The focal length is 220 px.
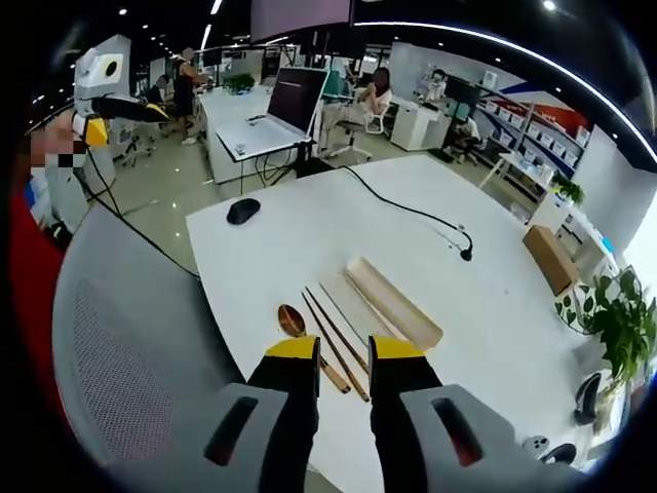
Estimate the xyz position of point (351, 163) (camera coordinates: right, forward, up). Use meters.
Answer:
(0.148, 2.693, 0.977)

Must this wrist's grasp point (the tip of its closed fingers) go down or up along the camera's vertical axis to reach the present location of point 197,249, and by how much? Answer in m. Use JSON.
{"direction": "up", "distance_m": 0.032}

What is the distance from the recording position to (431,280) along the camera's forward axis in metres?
0.470

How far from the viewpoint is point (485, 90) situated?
3.683 meters

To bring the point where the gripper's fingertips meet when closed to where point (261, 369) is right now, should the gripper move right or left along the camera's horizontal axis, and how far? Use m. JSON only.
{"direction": "left", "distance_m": 0.043}

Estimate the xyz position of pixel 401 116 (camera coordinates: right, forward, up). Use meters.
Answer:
(1.083, 3.270, 2.154)

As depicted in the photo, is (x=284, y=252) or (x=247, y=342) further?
(x=284, y=252)

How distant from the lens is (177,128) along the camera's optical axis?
10.521 ft

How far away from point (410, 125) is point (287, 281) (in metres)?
3.732

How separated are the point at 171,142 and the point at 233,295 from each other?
4.377 metres

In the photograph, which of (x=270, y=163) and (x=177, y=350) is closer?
(x=177, y=350)

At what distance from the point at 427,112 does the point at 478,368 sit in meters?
4.061

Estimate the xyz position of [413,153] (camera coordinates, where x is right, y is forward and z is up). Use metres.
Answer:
(1.333, 3.595, 1.566)

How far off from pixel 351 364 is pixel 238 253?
32.8cm

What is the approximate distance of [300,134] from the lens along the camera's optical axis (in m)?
0.673

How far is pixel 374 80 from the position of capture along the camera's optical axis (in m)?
2.040

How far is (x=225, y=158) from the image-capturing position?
6.149 ft

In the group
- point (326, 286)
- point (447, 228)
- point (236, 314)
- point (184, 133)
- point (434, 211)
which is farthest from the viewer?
point (184, 133)

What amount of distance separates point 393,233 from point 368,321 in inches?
10.72

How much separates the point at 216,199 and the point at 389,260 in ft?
6.306

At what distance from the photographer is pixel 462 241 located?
59.4cm

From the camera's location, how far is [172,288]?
1.022 feet

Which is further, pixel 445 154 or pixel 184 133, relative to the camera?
pixel 445 154

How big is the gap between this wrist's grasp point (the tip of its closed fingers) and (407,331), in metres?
0.291

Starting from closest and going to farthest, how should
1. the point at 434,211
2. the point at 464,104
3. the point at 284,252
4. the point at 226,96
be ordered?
1. the point at 284,252
2. the point at 434,211
3. the point at 226,96
4. the point at 464,104

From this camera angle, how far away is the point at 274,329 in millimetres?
341

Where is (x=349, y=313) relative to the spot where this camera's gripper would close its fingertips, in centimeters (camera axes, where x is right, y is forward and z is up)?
(0.6, 25.8, -8.3)
